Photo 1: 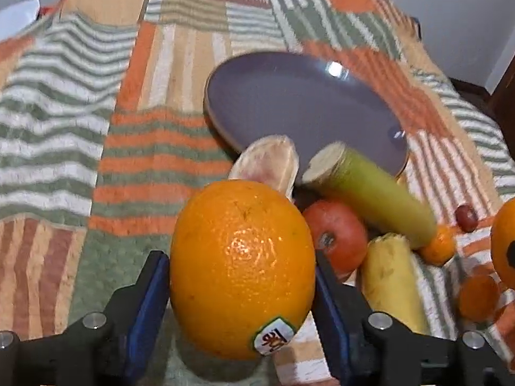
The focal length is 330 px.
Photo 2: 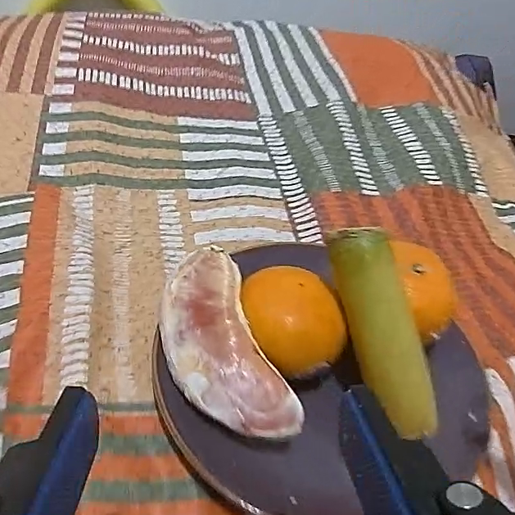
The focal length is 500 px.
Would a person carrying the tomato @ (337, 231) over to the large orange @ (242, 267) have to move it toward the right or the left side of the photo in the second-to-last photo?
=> Left.
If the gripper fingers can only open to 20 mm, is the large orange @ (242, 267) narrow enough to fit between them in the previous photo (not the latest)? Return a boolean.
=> False
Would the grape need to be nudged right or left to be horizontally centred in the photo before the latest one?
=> Left.
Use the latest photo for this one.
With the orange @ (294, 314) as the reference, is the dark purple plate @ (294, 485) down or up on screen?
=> Down.
